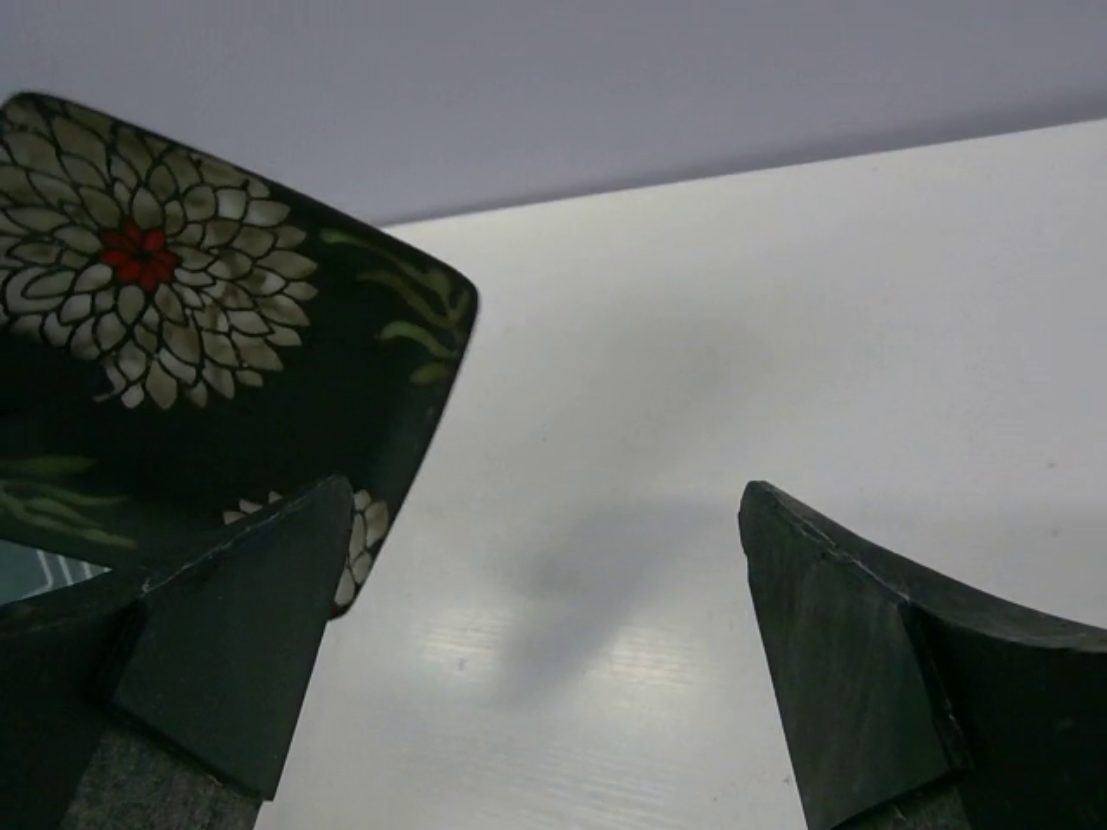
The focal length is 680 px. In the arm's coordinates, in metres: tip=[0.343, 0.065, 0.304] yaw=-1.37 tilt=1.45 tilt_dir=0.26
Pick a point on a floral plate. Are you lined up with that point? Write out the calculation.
Floral plate: pixel (173, 327)
Where the gripper would land if lowered straight down: (758, 702)
Error right in the image: about -0.188 m
Error up in the image: about 0.120 m
Image right, in the arm's axes = (cos(yaw), sin(yaw)) = (cos(-1.37), sin(-1.37)) = (0.199, -0.980)
Image up, in the arm's axes = (-sin(yaw), cos(yaw)) = (0.980, 0.199)
Move = error right * image right + error up * image up = -0.188 * (0.199, -0.980) + 0.120 * (0.980, 0.199) = (0.080, 0.208) m
Goal = tip + move = (0.343, 0.065) + (0.080, 0.208) = (0.423, 0.273) m
Length of the move = sqrt(0.080^2 + 0.208^2) = 0.223 m
Lined up (within 0.02 m)? 0.223 >= 0.02, so no
